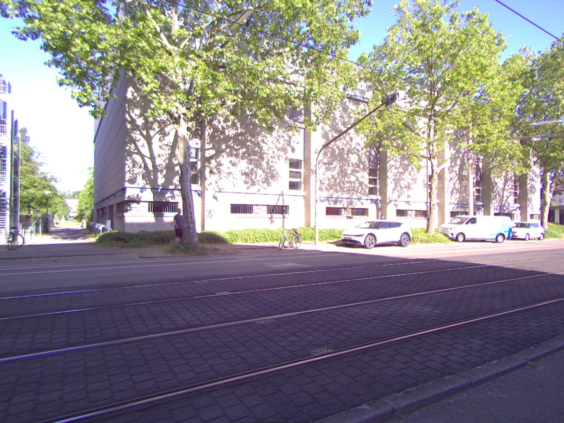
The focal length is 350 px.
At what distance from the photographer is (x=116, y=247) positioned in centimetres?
1528

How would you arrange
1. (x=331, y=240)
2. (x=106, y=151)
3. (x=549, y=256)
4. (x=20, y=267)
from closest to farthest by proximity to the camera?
(x=20, y=267) < (x=549, y=256) < (x=331, y=240) < (x=106, y=151)

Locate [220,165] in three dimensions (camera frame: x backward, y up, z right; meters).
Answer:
(-21.11, 2.70, -3.78)

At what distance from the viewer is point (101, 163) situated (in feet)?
98.8

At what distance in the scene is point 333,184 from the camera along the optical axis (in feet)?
84.9

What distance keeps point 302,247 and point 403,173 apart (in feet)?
53.5

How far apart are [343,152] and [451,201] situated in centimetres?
1421

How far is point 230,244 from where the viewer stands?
17.2 meters

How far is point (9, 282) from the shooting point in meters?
7.53

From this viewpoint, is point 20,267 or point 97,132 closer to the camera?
point 20,267

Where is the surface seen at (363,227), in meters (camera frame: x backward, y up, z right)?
(-19.29, -0.87, 4.51)

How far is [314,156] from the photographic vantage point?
2406cm

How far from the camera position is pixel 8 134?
2483 cm

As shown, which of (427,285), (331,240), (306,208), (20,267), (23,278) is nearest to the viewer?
(427,285)

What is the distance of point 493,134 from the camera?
24009 mm

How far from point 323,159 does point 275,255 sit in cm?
1321

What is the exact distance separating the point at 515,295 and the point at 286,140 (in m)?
18.9

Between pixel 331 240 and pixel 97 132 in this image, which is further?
pixel 97 132

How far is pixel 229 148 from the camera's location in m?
21.4

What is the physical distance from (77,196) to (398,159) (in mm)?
61910

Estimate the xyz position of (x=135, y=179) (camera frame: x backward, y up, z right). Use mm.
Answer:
(-18509, 1639, -7903)

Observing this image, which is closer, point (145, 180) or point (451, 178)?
point (145, 180)

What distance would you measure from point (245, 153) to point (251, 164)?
0.76 meters
